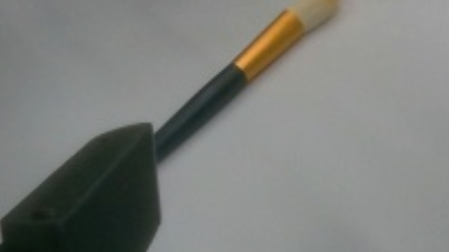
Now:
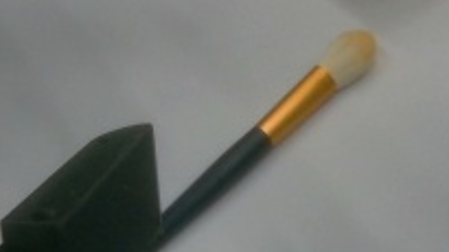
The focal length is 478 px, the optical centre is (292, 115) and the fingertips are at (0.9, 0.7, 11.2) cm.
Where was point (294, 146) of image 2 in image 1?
[266, 84]
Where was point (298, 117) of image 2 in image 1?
[269, 55]
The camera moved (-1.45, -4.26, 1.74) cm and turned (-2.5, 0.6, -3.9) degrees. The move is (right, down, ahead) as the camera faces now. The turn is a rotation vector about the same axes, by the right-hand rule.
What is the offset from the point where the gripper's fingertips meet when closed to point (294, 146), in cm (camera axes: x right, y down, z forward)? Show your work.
In image 1: (266, 84)
Lens distortion: small
Without the rotation = (266, 84) rotated by (2.5, -0.6, 3.9) degrees = (264, 61)
Parallax in y = 61 - 146 = -85 px
Pixels from centre = 61 - 115 = -54 px
Depth = (focal length * move down - pixels from centre * move ahead) / parallax = (478 * (-4.26) - (-54) * 1.74) / (-85) = (-2036.28 - (-93.96)) / (-85) = -1942.32 / (-85) = 22.9 cm
Right of the camera = (x - centre x) * depth / focal length = (294 - 292) * 22.9 / 478 = 0.1 cm
Down from the camera = (y - centre y) * depth / focal length = (146 - 115) * 22.9 / 478 = 1.5 cm
Offset = (right, down, depth) - fingertips = (0.1, 1.5, 22.9) - (0.9, 0.7, 11.2) = (-0.8, 0.8, 11.7) cm
Between the fingers? no
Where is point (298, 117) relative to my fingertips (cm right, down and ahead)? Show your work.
In image 1: (269, 55)
Lens distortion: small
Without the rotation = (269, 55) rotated by (2.5, -0.6, 3.9) degrees = (269, 32)
Parallax in y = 32 - 117 = -85 px
Pixels from centre = 32 - 115 = -83 px
Depth = (focal length * move down - pixels from centre * move ahead) / parallax = (478 * (-4.26) - (-83) * 1.74) / (-85) = (-2036.28 - (-144.42)) / (-85) = -1891.86 / (-85) = 22.3 cm
Right of the camera = (x - centre x) * depth / focal length = (298 - 292) * 22.3 / 478 = 0.3 cm
Down from the camera = (y - centre y) * depth / focal length = (117 - 115) * 22.3 / 478 = 0.1 cm
Offset = (right, down, depth) - fingertips = (0.3, 0.1, 22.3) - (0.9, 0.7, 11.2) = (-0.6, -0.6, 11.1) cm
Between the fingers? no
